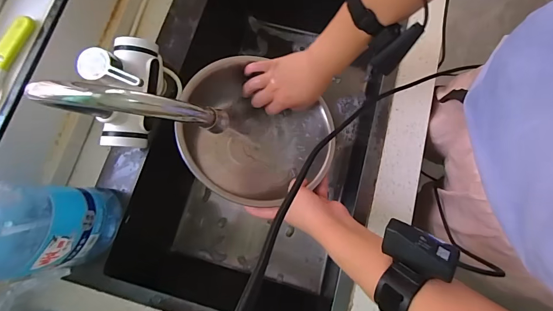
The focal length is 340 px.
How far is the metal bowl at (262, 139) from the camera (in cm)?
52.8
